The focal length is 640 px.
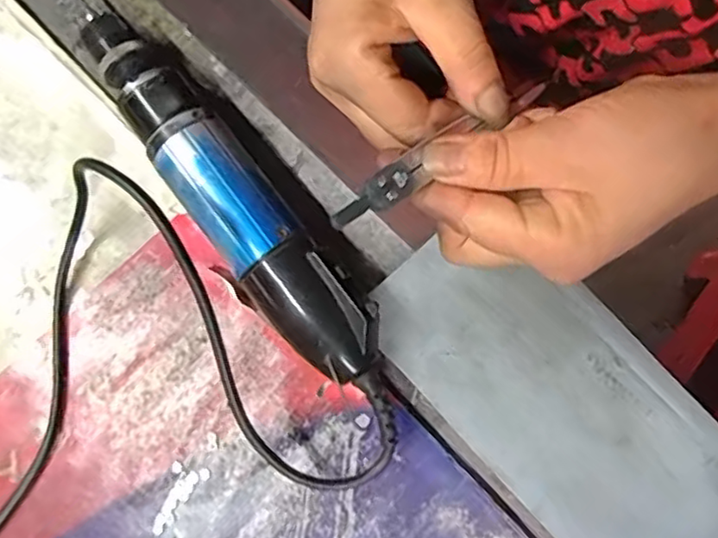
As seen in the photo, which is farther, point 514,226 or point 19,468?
point 19,468

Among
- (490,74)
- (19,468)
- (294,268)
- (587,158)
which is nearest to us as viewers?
(587,158)

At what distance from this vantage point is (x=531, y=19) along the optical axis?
0.853 feet

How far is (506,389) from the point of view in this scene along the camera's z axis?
304mm

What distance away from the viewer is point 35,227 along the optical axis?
1.104 ft

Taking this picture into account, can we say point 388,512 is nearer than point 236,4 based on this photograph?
Yes

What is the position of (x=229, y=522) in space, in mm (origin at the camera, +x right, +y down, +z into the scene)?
(-58, 118, 311)

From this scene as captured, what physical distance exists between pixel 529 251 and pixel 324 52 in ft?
0.351

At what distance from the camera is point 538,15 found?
0.256 metres

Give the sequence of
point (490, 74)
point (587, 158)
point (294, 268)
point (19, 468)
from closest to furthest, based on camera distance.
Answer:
point (587, 158), point (490, 74), point (294, 268), point (19, 468)

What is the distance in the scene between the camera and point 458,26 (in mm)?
231

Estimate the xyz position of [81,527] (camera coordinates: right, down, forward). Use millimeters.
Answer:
(-127, 119, 317)

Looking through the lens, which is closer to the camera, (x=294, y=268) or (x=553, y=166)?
(x=553, y=166)

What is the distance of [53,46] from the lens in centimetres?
34.4

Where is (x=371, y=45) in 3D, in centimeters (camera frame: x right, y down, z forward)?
(0.5, -8.4, 23.5)

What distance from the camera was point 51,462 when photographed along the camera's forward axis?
1.048 feet

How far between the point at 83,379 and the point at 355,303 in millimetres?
141

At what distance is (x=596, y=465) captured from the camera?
0.295 metres

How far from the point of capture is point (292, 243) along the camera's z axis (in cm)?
29.0

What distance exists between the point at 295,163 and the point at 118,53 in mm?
97

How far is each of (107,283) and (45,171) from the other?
68mm

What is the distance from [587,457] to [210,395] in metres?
0.182

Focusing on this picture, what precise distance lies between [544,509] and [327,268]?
0.150m
